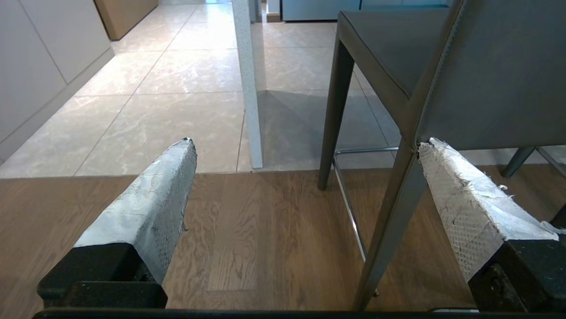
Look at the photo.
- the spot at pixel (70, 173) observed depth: 1.05 meters
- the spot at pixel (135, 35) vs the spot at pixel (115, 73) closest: the spot at pixel (115, 73)
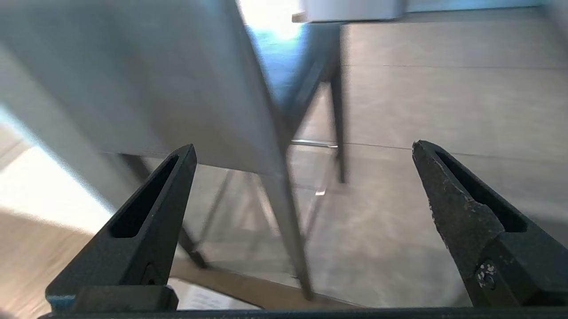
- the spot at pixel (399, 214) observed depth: 0.91 meters
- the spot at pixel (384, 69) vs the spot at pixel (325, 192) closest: the spot at pixel (325, 192)
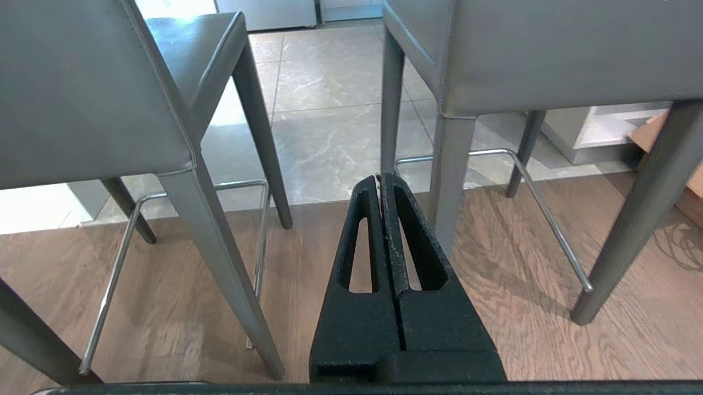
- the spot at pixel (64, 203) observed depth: 1.13 meters
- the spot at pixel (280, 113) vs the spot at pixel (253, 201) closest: the spot at pixel (253, 201)
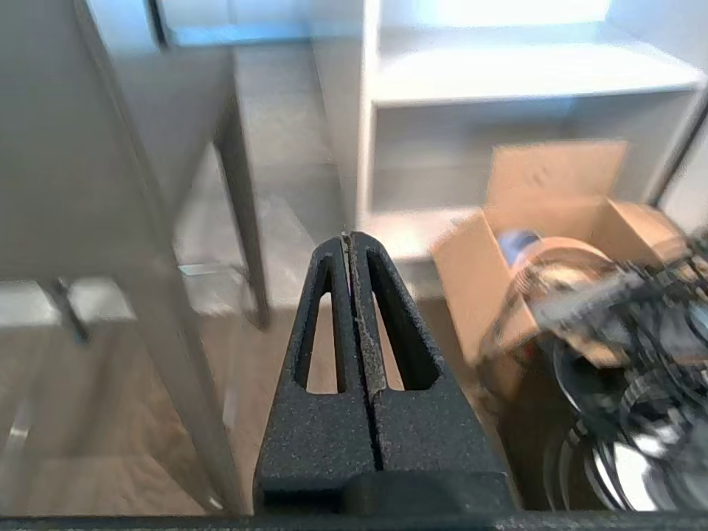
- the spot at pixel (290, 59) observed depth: 2.05 meters
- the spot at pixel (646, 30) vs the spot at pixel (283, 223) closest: the spot at pixel (646, 30)
